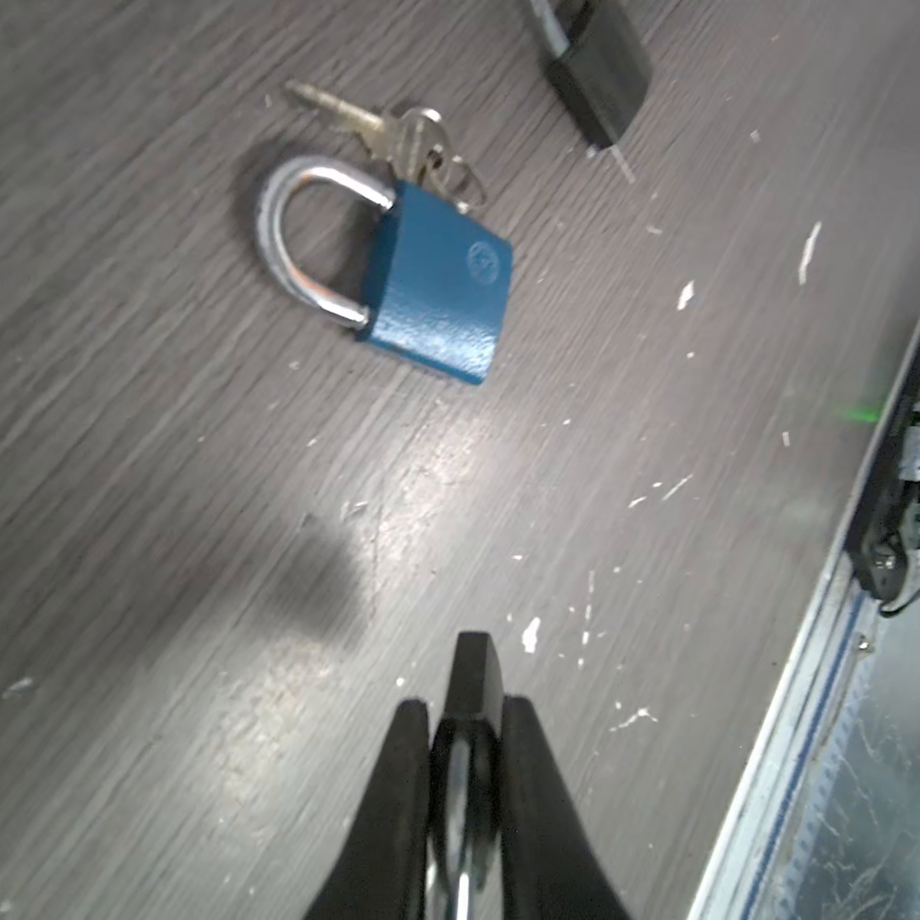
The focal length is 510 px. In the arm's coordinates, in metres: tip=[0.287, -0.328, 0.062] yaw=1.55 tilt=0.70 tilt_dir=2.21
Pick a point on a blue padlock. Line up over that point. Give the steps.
Blue padlock: at (439, 270)
Where the gripper would land: (352, 639)
Error right in the picture ≈ 0.016 m
Error up in the picture ≈ 0.086 m
Picture right, in the arm's axes = (cos(yaw), sin(yaw)) = (cos(1.55), sin(1.55)) = (0.021, 1.000)
Picture up, in the arm's axes = (-sin(yaw), cos(yaw)) = (-1.000, 0.021)
Move = error right × picture right + error up × picture up = 0.016 × (0.021, 1.000) + 0.086 × (-1.000, 0.021) = (-0.086, 0.018) m
Goal = tip + move = (0.287, -0.328) + (-0.086, 0.018) = (0.201, -0.310) m
Length of the move = √((-0.086)² + 0.018²) = 0.088 m
Lined up before the move (within 0.02 m)? 0.088 ≥ 0.02, so no
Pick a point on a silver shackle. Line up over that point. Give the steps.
Silver shackle: at (301, 170)
Where the gripper would land: (352, 639)
Error right in the picture ≈ -0.015 m
Error up in the picture ≈ 0.103 m
Picture right, in the arm's axes = (cos(yaw), sin(yaw)) = (cos(1.55), sin(1.55)) = (0.021, 1.000)
Picture up, in the arm's axes = (-sin(yaw), cos(yaw)) = (-1.000, 0.021)
Move = error right × picture right + error up × picture up = -0.015 × (0.021, 1.000) + 0.103 × (-1.000, 0.021) = (-0.103, -0.013) m
Goal = tip + move = (0.287, -0.328) + (-0.103, -0.013) = (0.184, -0.341) m
Length of the move = √((-0.103)² + (-0.013)²) = 0.104 m
Lined up before the move (within 0.02 m)? 0.104 ≥ 0.02, so no
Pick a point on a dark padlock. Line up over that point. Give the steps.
Dark padlock: at (598, 68)
Where the gripper would land: (352, 639)
Error right in the picture ≈ 0.072 m
Error up in the picture ≈ 0.150 m
Picture right, in the arm's axes = (cos(yaw), sin(yaw)) = (cos(1.55), sin(1.55)) = (0.021, 1.000)
Picture up, in the arm's axes = (-sin(yaw), cos(yaw)) = (-1.000, 0.021)
Move = error right × picture right + error up × picture up = 0.072 × (0.021, 1.000) + 0.150 × (-1.000, 0.021) = (-0.148, 0.075) m
Goal = tip + move = (0.287, -0.328) + (-0.148, 0.075) = (0.139, -0.253) m
Length of the move = √((-0.148)² + 0.075²) = 0.166 m
Lined up before the move (within 0.02 m)? 0.166 ≥ 0.02, so no
